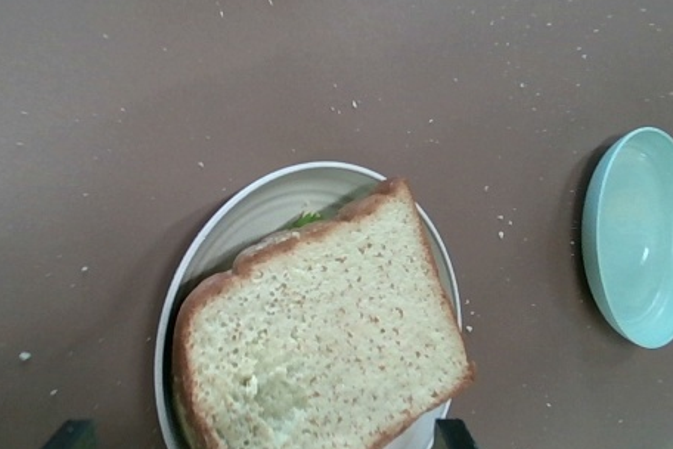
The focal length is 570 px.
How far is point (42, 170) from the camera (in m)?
0.252
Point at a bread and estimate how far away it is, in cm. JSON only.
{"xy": [313, 349], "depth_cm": 26.2}
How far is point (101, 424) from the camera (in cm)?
26.3
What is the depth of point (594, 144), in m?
0.507
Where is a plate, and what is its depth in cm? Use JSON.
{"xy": [644, 226], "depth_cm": 53.8}
